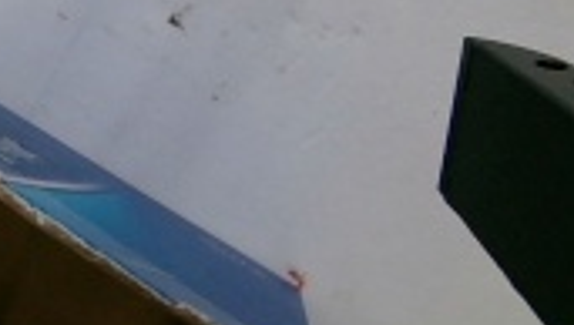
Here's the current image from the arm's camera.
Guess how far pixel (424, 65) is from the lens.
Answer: 14.2 inches
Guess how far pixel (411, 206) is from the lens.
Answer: 14.2 inches
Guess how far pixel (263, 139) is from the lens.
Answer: 14.1 inches
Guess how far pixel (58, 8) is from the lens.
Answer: 13.8 inches
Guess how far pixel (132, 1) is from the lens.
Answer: 13.9 inches
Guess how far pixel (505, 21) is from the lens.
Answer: 14.2 inches
